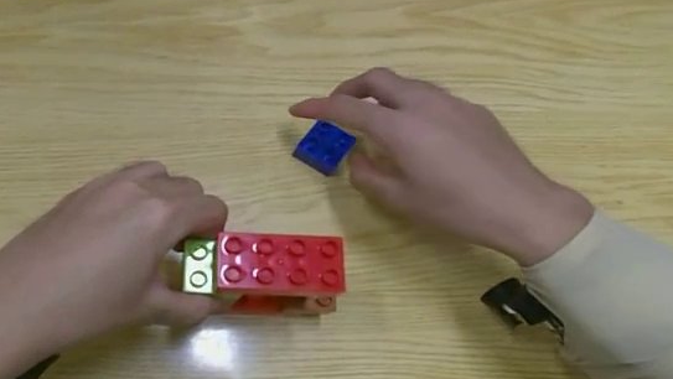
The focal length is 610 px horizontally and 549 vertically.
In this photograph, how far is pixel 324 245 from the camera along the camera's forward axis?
31.3 centimetres

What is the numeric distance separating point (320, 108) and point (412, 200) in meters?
0.091

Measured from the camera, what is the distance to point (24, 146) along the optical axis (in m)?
0.405

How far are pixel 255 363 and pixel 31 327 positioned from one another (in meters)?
0.190

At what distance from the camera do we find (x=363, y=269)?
435mm

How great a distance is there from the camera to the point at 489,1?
549 millimetres

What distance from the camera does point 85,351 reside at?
364mm

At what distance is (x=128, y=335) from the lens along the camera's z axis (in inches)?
14.78

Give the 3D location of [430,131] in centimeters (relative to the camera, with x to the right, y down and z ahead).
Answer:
(5.0, -3.6, 36.0)

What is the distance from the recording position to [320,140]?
44.5 centimetres

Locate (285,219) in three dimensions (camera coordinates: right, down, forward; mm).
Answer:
(-36, 24, 437)

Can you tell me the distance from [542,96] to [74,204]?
38.8 centimetres

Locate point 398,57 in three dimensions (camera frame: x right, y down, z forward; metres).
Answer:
(0.046, -0.116, 0.511)

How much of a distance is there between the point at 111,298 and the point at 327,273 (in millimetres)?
111

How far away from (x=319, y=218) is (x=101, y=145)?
0.168 m

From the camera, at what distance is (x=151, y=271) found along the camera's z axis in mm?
262

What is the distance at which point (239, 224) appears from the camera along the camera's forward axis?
0.430 m

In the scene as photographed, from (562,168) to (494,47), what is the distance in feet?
0.394
